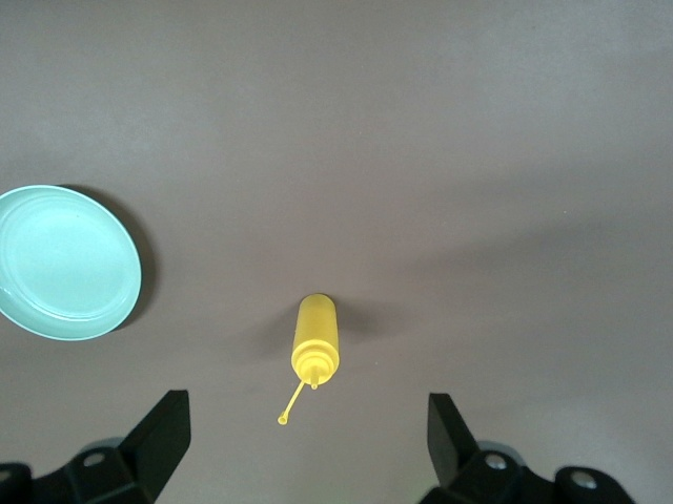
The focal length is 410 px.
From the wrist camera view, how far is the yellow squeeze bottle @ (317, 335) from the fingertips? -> Roughly 25.1 centimeters.
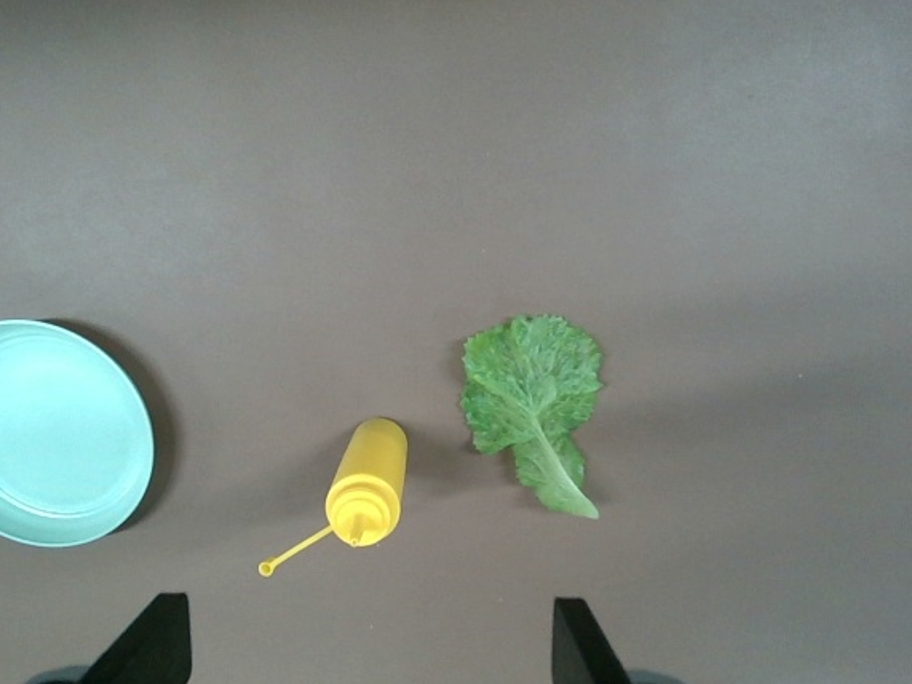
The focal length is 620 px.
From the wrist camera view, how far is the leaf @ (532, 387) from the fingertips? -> Roughly 34.7 centimeters.
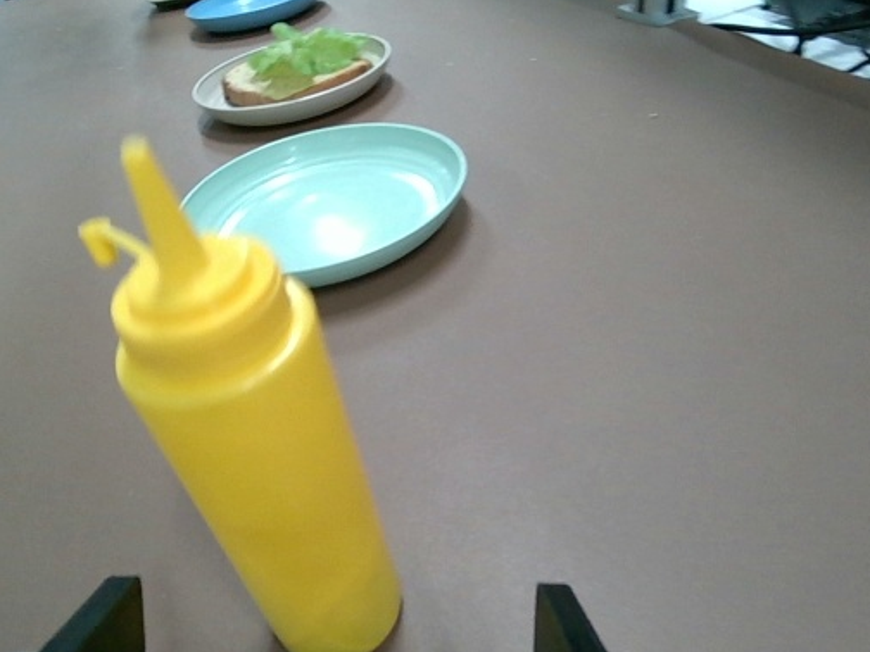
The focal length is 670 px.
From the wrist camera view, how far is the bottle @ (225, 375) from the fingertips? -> Roughly 6.5 centimeters.
